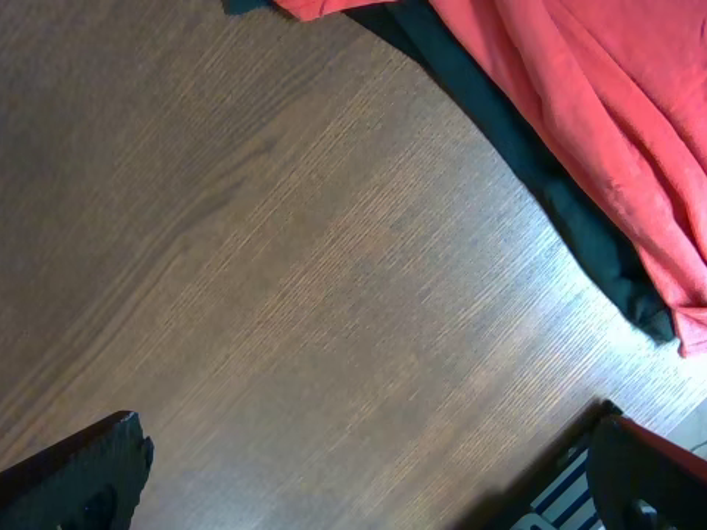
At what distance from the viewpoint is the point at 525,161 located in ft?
1.09

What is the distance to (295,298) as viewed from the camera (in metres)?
0.35

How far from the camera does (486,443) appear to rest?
1.238 feet

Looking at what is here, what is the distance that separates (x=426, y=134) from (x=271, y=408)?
0.23 meters

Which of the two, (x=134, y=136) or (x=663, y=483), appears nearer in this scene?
(x=663, y=483)

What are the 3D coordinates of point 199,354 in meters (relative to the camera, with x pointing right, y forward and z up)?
(-0.114, 0.358, -0.066)

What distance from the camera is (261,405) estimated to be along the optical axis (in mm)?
366

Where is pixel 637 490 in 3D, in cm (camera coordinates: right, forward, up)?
(4.8, 7.8, -3.8)

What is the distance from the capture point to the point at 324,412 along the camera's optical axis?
1.209 ft

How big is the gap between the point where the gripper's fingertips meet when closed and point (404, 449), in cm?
30.5

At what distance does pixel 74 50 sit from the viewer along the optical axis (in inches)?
12.52

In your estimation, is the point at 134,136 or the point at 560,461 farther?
the point at 560,461

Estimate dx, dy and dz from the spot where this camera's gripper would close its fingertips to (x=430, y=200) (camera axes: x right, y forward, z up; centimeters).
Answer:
(5.3, 24.5, 8.0)

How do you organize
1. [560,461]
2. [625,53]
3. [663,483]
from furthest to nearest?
[560,461]
[625,53]
[663,483]

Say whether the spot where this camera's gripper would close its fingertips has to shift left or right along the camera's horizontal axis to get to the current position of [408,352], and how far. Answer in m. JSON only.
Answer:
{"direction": "right", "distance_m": 0.039}

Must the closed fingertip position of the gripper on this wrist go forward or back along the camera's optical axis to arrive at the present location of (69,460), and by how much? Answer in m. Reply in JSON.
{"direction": "back", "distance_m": 0.022}

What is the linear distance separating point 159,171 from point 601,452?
0.32 metres

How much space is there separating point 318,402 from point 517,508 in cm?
18.5

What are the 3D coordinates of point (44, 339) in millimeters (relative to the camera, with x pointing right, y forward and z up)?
(-226, 354, -55)

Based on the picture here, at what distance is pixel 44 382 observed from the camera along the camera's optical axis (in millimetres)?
360

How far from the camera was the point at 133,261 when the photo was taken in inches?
13.54

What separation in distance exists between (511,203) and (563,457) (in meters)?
0.21

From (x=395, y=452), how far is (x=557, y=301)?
0.17 metres

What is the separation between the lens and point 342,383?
14.35 inches

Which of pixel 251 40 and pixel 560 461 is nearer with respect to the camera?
pixel 251 40

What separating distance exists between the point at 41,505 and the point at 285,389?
0.30 meters

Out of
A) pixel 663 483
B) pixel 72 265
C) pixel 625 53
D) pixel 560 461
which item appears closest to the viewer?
pixel 663 483
